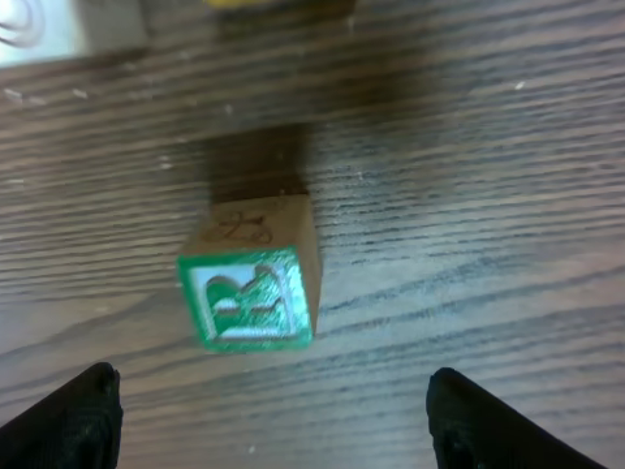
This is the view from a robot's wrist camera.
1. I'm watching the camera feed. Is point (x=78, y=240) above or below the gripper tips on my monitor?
In the image, point (x=78, y=240) is above the gripper tips.
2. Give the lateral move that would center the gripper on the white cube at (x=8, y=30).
2.1 inches left.
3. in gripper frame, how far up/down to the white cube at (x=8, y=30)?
Shift 2.9 inches up.
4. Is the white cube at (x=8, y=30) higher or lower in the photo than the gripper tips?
In the photo, the white cube at (x=8, y=30) appears higher than the gripper tips.
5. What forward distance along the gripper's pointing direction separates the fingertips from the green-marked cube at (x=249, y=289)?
That'd be 0.5 inches.
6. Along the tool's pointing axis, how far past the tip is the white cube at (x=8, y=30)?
Still 0.6 inches.
